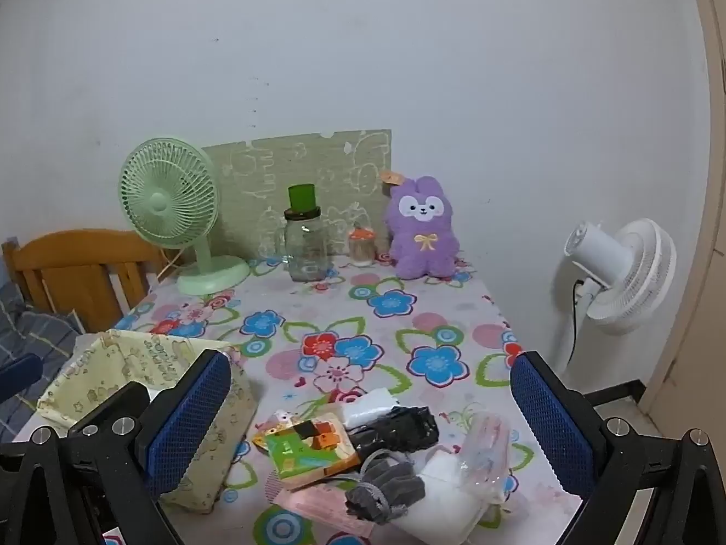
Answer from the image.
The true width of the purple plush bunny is 12.1 cm.
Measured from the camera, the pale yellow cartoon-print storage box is 33.4 cm away.
